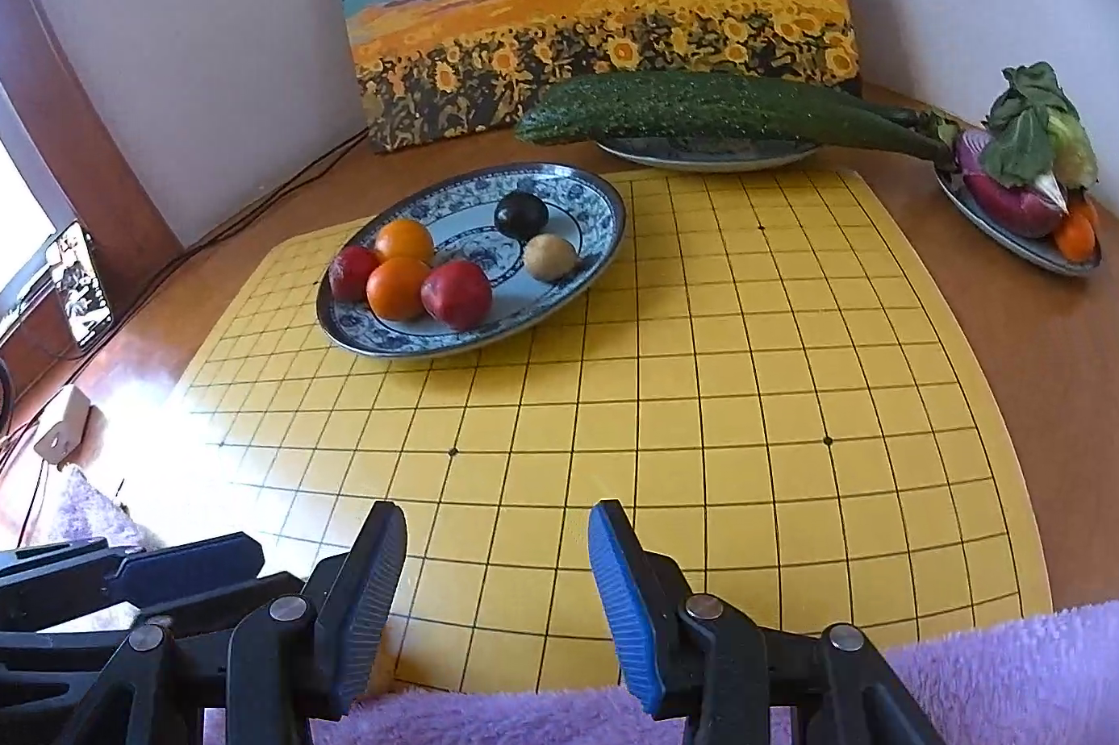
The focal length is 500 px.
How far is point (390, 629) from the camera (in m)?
0.150
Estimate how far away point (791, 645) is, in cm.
6.6
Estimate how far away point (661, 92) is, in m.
0.256
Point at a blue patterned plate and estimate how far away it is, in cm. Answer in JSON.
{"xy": [586, 213], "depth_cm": 26.4}
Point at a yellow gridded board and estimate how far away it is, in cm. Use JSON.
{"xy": [770, 380], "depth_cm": 17.0}
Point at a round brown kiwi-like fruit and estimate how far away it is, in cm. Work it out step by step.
Pixel: (549, 256)
Endpoints: (530, 239), (566, 274)
Span in pixels = sqrt((566 - 530)**2 + (274 - 239)**2) = 50 px
Real span ~ 2.4 cm
Distance from the camera = focal length * real span / span in pixels = 500 * 2.4 / 50 = 24.0 cm
